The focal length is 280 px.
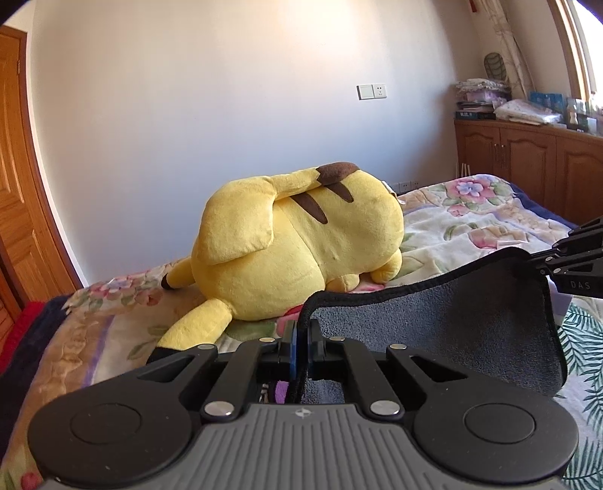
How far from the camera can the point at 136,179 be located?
118.8 cm

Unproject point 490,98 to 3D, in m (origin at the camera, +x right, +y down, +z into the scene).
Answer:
(1.046, -0.919, 1.119)

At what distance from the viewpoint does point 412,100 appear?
52.14 inches

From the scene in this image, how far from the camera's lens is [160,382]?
0.237 feet

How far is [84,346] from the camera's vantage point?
0.39 meters

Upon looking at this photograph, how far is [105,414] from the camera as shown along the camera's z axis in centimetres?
4.8

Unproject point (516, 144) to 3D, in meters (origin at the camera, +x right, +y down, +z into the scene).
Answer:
(1.072, -0.593, 1.022)

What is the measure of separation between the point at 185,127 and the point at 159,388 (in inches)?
54.82

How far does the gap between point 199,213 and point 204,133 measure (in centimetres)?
40.2

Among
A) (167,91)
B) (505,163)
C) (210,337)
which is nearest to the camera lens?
(210,337)

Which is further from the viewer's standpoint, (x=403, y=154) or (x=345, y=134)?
(x=403, y=154)

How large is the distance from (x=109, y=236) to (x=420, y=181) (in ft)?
5.96

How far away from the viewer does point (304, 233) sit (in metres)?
0.44

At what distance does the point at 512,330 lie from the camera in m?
0.18

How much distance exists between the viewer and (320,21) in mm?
1056

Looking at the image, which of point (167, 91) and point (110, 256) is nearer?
point (167, 91)

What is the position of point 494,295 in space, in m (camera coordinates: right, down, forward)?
(0.163, 0.029, 0.200)

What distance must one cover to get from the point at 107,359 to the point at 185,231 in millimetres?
1089

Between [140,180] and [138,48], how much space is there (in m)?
0.71

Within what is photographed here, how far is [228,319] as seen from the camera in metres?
0.40

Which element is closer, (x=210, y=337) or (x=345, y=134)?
(x=210, y=337)

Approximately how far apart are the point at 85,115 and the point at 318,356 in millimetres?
1622

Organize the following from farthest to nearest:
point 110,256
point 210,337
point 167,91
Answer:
point 110,256 > point 167,91 > point 210,337
